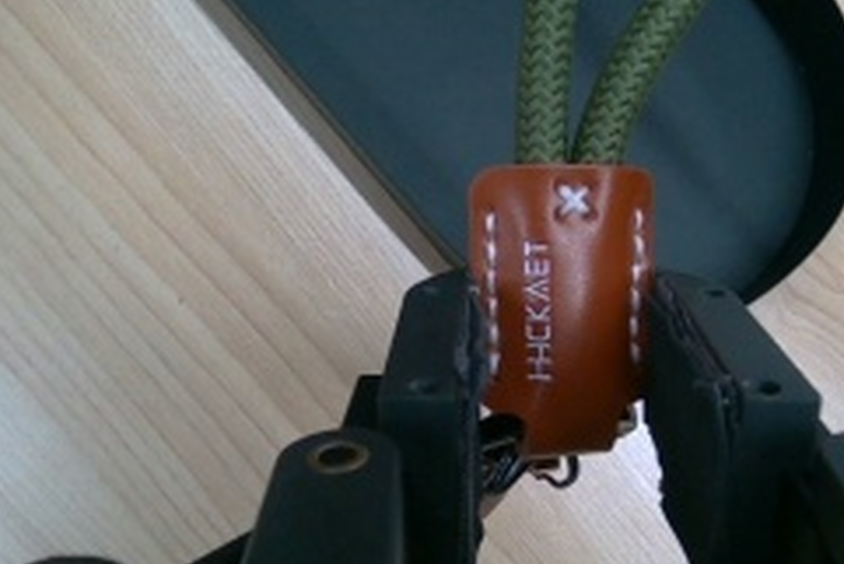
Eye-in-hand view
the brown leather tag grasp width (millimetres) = 20
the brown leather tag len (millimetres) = 36
